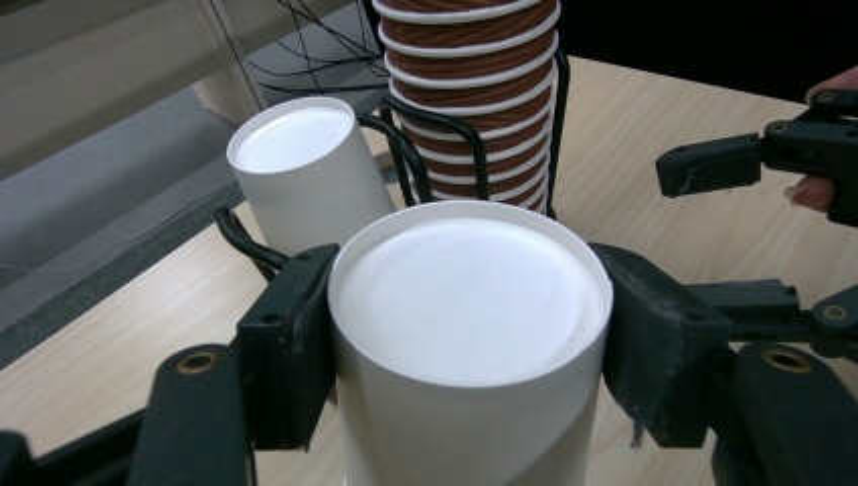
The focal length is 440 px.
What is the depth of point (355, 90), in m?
1.80
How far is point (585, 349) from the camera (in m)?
0.08
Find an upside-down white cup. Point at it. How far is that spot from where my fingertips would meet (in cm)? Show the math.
Where the fingertips would meet: at (465, 272), depth ≈ 11.4 cm
Upside-down white cup: at (470, 335), depth ≈ 8.1 cm
Forward = object depth - fingertip depth = 8.1 - 11.4 = -3.3 cm
Right of the fingertips ≈ -0.2 cm
Down from the fingertips ≈ 0.9 cm
Total distance = sqrt(forward^2 + right^2 + down^2) = sqrt((-3.3)^2 + (-0.2)^2 + 0.9^2) = 3.4 cm
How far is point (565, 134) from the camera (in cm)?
38.9
